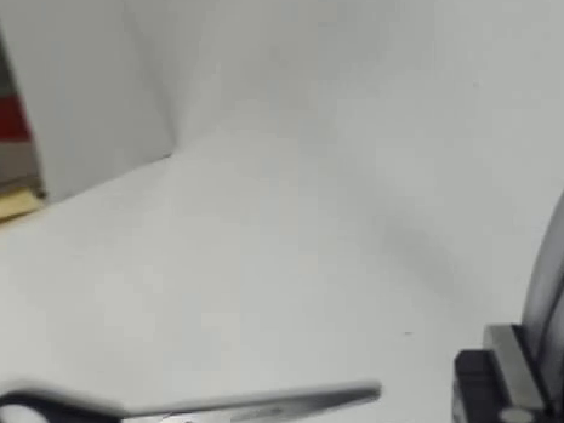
Say whether the box at 67,43 is located less than 40 cm from the camera that shot this. Reply YES or NO.
Answer: YES
Distance between the box at 67,43 and point 370,207 please
[centimetres]
Answer: 10.9 cm
Find out if point 370,207 is farther than 68 cm from the camera
Reply YES or NO.
Answer: NO
Which is at less depth: point 39,52 or point 115,416?
Answer: Point 39,52
I'm trying to figure out if point 97,87 or point 352,92 is closer to the camera. Which?
Answer: Point 97,87
Tell me how far into the scene point 420,147 sits, measured from the camera. [centimetres]
Answer: 26.9 cm
depth from camera for point 507,370
[centimetres]
Answer: 14.4 cm
Distance, point 507,370 to point 115,416 in centimetres?
Answer: 19.7 cm
